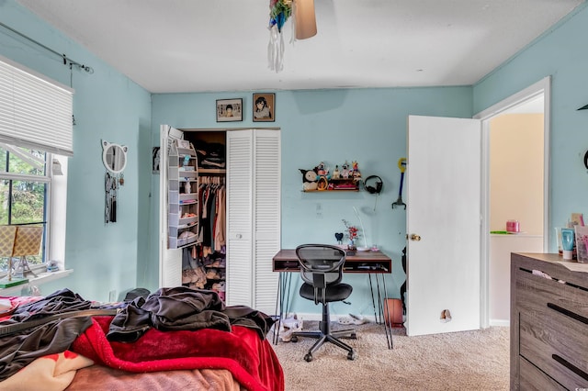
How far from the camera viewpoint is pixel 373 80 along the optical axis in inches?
115

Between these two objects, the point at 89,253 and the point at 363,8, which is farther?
the point at 89,253

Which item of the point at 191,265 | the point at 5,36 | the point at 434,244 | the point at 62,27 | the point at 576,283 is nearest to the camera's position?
the point at 576,283

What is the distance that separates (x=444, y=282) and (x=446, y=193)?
86 centimetres

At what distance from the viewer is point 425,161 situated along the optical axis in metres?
2.76

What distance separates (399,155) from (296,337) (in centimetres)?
212

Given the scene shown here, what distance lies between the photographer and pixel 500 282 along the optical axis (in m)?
2.97

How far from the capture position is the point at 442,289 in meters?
2.76

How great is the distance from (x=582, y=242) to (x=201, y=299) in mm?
1994

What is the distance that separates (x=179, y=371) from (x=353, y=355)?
1700mm

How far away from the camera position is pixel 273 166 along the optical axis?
323 centimetres

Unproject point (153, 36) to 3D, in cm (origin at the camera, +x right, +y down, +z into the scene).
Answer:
(-104, -118, 214)

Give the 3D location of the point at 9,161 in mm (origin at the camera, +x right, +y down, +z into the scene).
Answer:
(-1809, -219, 1834)

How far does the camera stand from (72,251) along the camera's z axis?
221cm

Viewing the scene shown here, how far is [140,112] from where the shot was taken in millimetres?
3121

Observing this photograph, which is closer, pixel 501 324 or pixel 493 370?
pixel 493 370

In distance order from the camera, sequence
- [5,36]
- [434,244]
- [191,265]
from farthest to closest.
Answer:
[191,265] > [434,244] > [5,36]

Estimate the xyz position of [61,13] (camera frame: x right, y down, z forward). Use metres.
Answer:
(-1.53, -1.20, 1.89)

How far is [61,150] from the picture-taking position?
2059 millimetres

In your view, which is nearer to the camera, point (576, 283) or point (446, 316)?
point (576, 283)

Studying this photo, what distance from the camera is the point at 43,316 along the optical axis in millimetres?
1216

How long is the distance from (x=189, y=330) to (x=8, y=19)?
215 cm

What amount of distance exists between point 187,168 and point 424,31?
8.34 feet
